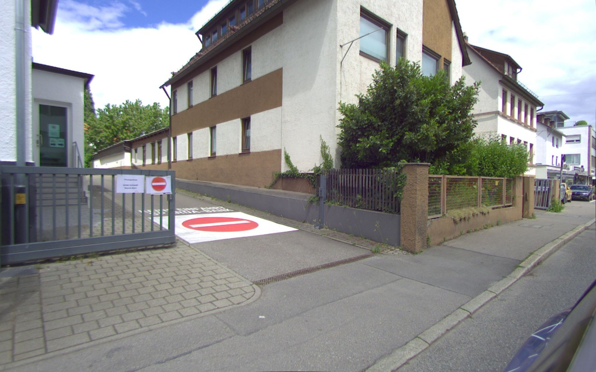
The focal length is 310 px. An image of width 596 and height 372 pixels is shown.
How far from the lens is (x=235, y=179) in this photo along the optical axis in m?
13.6

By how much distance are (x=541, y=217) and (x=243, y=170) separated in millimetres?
12402

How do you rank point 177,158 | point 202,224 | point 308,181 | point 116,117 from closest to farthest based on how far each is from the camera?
1. point 202,224
2. point 308,181
3. point 177,158
4. point 116,117

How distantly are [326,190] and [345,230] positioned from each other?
3.87 feet

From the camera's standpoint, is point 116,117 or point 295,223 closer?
point 295,223

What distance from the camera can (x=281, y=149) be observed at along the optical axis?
36.5 feet

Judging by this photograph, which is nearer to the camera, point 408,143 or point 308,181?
point 408,143

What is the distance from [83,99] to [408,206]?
1171cm

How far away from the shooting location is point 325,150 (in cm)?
939

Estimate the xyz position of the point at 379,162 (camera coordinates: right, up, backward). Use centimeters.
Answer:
(224, 51, -805)

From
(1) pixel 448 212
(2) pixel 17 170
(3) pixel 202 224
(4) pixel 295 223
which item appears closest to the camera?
(2) pixel 17 170

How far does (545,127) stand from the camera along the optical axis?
41.8m

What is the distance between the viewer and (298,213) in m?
9.08

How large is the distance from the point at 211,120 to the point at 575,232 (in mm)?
14450

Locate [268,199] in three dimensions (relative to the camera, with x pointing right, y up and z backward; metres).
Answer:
(-0.86, -0.56, -10.24)

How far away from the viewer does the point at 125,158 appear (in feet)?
88.5

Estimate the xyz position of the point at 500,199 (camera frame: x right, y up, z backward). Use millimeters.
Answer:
(7511, -590, -11216)

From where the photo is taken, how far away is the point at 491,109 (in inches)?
757

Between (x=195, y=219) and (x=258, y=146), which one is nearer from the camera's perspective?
(x=195, y=219)

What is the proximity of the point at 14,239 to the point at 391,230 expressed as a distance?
6512 millimetres

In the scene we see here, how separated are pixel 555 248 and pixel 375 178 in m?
4.13

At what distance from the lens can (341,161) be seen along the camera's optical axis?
9.21 m

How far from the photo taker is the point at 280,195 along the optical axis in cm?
972
